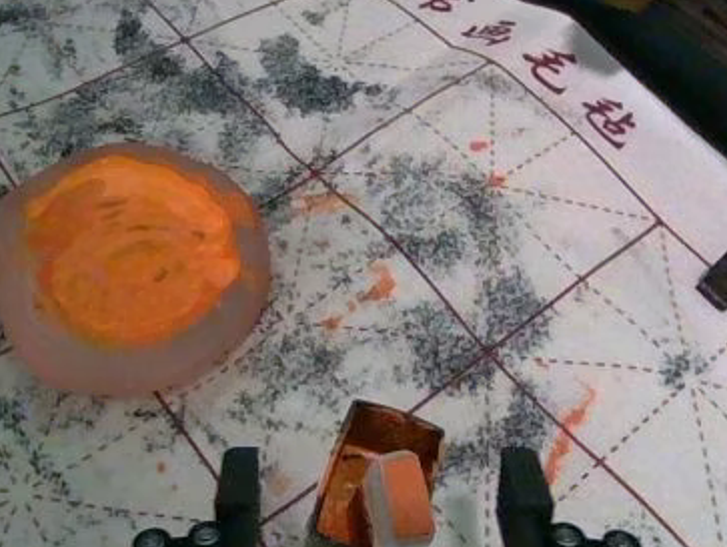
I wonder if point <45, 235> is further away from the camera than point <621, 71>. Answer yes or no.

no

Say the depth of point <515, 9>.

375 millimeters

Say whether point <69, 357> is located less than 100 millimeters from the camera that shot this. Answer yes or no.

no

From the camera, how far is point <151, 39>?

350 millimeters

Point <493, 531> is how far from the camera?

243 millimeters

Estimate how far from the lens point <69, 219> is.

276 millimeters

Could you work out the distance between point <493, 531> and point <621, 71>?

215 millimeters

Estimate the real-world distance between point <69, 357> and point <515, 9>.

260 millimeters

